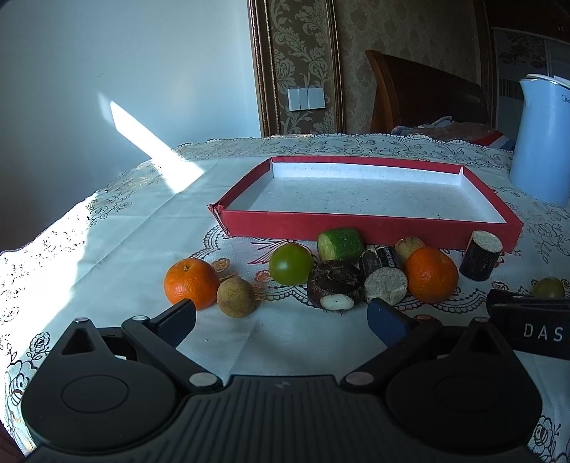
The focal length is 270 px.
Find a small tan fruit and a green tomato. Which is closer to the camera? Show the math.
Small tan fruit: pixel (236, 296), depth ~ 17.5 cm
Green tomato: pixel (291, 261), depth ~ 19.7 cm
Comparison: 17.5 < 19.7
Closer to the camera: small tan fruit
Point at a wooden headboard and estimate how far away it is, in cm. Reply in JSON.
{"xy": [414, 94], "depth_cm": 119.1}
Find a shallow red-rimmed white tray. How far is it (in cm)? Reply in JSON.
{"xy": [289, 196], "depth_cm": 35.3}
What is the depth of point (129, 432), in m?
0.036
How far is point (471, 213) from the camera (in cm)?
27.5
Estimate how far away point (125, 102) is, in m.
0.703
